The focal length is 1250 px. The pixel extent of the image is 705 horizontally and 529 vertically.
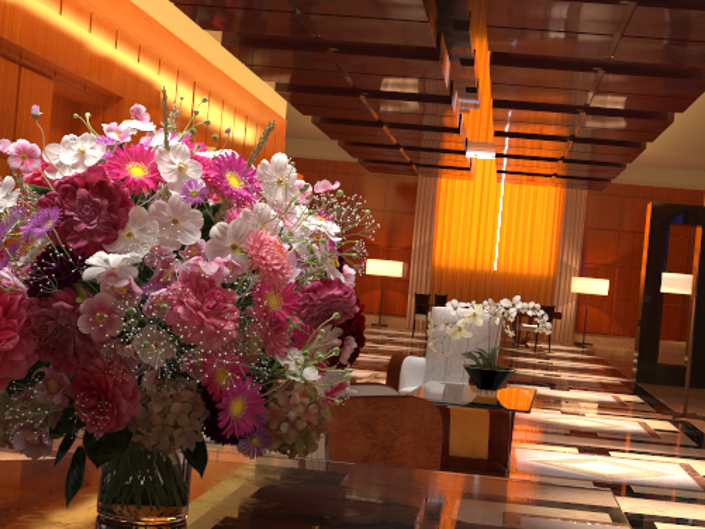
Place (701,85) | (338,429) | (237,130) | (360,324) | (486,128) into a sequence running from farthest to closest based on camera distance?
(486,128) → (237,130) → (701,85) → (338,429) → (360,324)

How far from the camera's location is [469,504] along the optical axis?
2310 millimetres

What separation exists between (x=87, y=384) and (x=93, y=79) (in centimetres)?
1057

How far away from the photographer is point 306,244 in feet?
7.24

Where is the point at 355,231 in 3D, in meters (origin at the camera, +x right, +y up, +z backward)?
(0.07, 0.77, -29.13)

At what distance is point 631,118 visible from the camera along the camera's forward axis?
48.5 ft

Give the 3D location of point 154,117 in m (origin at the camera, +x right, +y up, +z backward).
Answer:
(-2.20, 1.63, -13.99)

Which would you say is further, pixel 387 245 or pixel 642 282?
pixel 387 245

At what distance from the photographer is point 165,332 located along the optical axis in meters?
1.74

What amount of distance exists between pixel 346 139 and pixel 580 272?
1017 centimetres

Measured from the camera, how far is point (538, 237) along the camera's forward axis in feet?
93.6

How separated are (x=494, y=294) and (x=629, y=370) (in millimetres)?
9113

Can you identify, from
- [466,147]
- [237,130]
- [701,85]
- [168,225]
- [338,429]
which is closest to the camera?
[168,225]

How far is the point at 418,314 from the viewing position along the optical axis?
2410 centimetres

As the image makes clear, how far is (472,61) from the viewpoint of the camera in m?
16.9

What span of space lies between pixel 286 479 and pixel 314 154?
88.8 feet

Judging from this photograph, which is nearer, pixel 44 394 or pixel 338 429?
pixel 44 394

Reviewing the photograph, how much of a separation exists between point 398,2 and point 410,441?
4.81m

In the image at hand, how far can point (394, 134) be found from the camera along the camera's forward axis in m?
18.7

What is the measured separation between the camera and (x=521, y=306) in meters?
7.78

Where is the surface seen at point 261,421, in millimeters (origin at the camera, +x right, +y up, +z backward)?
(-133, -229, -1823)

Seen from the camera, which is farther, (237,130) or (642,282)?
(237,130)

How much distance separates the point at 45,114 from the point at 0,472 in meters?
9.36
